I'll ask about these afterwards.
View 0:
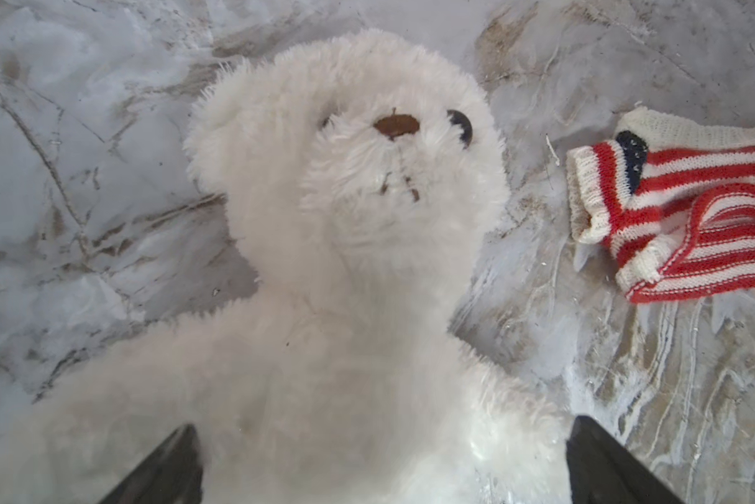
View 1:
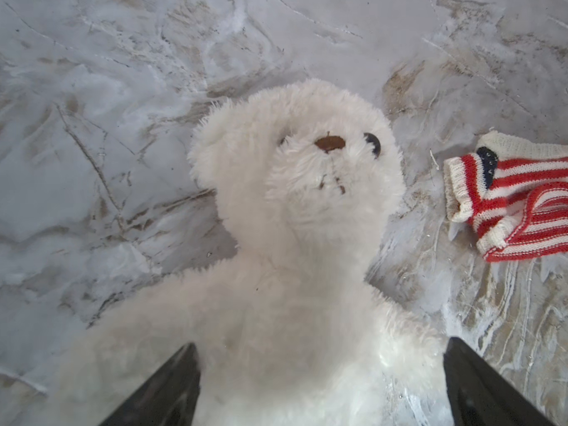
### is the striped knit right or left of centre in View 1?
Right.

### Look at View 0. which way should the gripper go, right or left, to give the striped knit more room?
Left.

